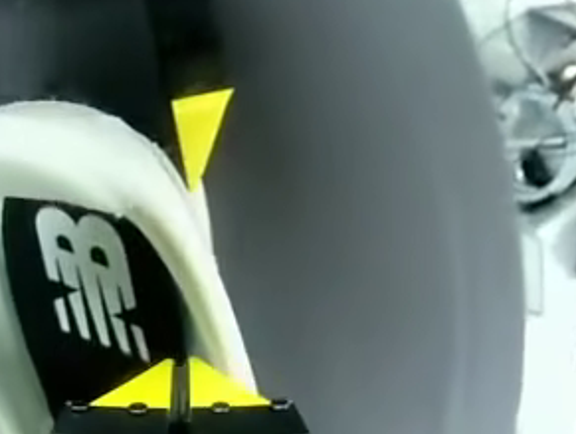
* **more distant of the surface at 446,252 / the black insole seen at 84,294:** the surface at 446,252
* **which nearer the surface at 210,74 vs the surface at 244,137:** the surface at 210,74
* **far object the surface at 226,187 vs the surface at 78,421:** the surface at 226,187
* **nearest to cam (the surface at 509,161|the surface at 497,62):** the surface at 509,161
